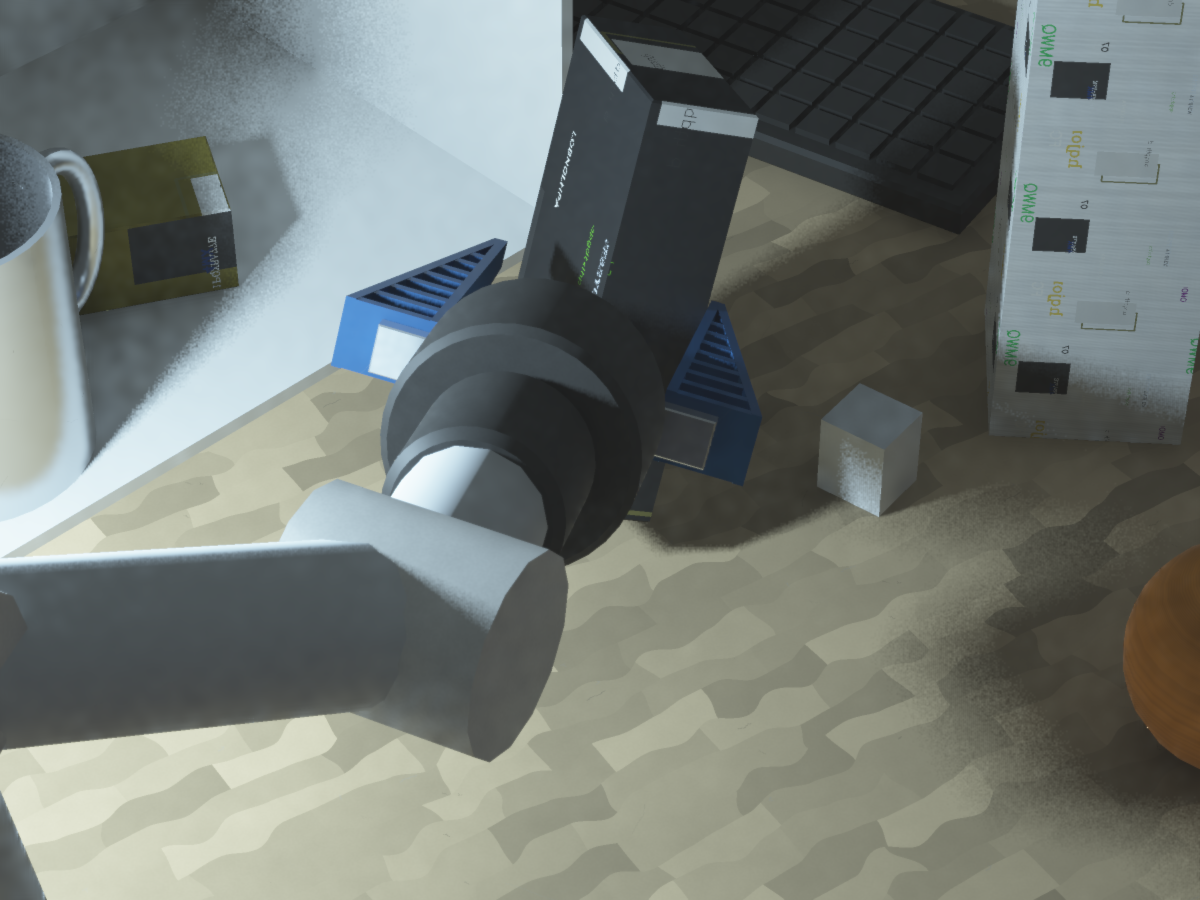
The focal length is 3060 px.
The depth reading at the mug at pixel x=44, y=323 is 106.3 cm.
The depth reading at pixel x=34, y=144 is 127.1 cm.
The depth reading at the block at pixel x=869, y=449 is 109.3 cm.
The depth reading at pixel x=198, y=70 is 131.1 cm.
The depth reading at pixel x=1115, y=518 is 111.0 cm.
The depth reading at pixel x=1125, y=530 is 110.5 cm.
